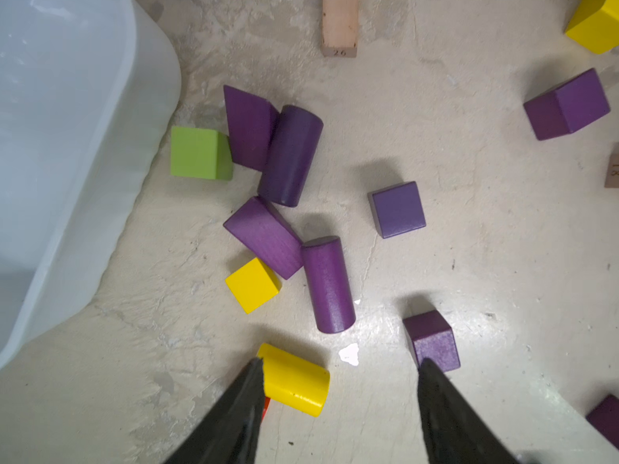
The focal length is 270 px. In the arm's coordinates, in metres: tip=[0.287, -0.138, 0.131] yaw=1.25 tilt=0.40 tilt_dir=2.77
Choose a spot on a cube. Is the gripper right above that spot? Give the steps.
Cube: at (395, 202)
Spot straight below the gripper: (340, 288)
Offset right in the image ≈ 0.037 m
Offset up in the image ≈ 0.056 m
Image right, in the arm's axes = (cos(yaw), sin(yaw)) = (cos(1.25), sin(1.25)) = (0.315, 0.949)
Image up, in the arm's axes = (-sin(yaw), cos(yaw)) = (-0.949, 0.315)
Move = offset right × image right + offset up × image up = 0.037 × (0.315, 0.949) + 0.056 × (-0.949, 0.315) = (-0.041, 0.053) m
Goal = tip + move = (0.287, -0.138) + (-0.041, 0.053) = (0.246, -0.085) m
Distance to move = √((-0.041)² + 0.053²) = 0.067 m
Lined up (within 0.02 m)? 0.067 ≥ 0.02, so no
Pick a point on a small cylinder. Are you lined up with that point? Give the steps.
Small cylinder: at (300, 125)
Spot straight below the gripper: (340, 288)
Offset right in the image ≈ -0.024 m
Offset up in the image ≈ 0.102 m
Image right, in the arm's axes = (cos(yaw), sin(yaw)) = (cos(1.25), sin(1.25)) = (0.315, 0.949)
Image up, in the arm's axes = (-sin(yaw), cos(yaw)) = (-0.949, 0.315)
Move = offset right × image right + offset up × image up = -0.024 × (0.315, 0.949) + 0.102 × (-0.949, 0.315) = (-0.104, 0.009) m
Goal = tip + move = (0.287, -0.138) + (-0.104, 0.009) = (0.183, -0.129) m
Distance to move = √((-0.104)² + 0.009²) = 0.104 m
Lined up (within 0.02 m)? 0.104 ≥ 0.02, so no
